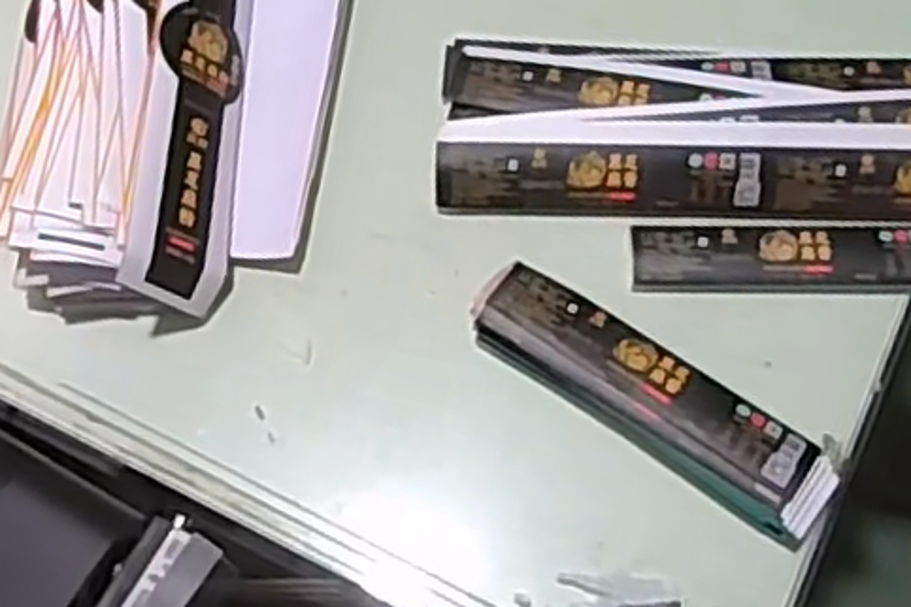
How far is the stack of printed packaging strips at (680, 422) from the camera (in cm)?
60.8
